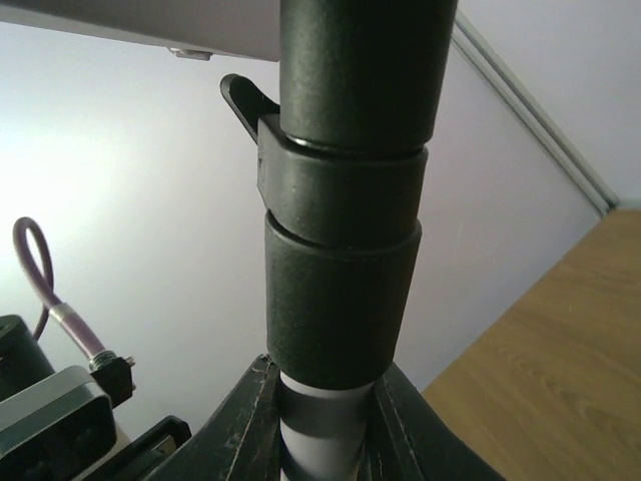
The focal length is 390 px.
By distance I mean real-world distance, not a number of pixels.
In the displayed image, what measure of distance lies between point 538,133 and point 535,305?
0.932 feet

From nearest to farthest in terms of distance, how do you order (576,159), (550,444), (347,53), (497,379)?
1. (347,53)
2. (550,444)
3. (497,379)
4. (576,159)

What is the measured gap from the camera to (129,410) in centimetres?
64.8

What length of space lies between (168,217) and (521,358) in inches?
21.81

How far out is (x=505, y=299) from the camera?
671mm

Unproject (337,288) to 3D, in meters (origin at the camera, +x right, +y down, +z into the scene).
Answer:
(0.002, 0.007, 0.062)

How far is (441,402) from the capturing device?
55.8cm

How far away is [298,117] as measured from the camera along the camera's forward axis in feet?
0.179

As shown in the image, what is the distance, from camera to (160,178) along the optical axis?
24.46 inches

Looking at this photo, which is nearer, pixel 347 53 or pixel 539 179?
pixel 347 53

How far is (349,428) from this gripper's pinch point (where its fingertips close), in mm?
18

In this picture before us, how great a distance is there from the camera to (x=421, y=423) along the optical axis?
0.202ft

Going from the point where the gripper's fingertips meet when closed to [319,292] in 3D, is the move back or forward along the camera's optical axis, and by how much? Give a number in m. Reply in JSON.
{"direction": "back", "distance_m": 0.033}

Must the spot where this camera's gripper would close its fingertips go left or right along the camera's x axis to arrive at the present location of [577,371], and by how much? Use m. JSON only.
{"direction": "right", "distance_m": 0.280}

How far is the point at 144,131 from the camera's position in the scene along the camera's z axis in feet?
2.017

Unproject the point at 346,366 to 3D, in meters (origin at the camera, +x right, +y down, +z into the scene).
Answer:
(0.004, 0.022, 0.069)

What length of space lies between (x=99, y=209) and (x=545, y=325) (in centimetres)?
68.3

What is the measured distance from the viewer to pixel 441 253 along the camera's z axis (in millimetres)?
660

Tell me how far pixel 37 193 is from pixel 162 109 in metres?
0.242

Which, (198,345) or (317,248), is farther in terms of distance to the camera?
(198,345)

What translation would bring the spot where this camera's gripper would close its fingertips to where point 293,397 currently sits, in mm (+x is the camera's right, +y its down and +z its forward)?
(-6, -2, -19)

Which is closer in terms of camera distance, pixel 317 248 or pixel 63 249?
pixel 317 248

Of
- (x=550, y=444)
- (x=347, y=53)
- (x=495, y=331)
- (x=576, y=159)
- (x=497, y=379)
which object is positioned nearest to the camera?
(x=347, y=53)

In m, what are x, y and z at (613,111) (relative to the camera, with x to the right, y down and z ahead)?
(0.392, -0.175, 0.521)

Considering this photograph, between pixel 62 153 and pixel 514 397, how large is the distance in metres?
0.735

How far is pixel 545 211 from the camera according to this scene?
0.665m

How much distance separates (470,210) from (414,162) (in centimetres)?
64.8
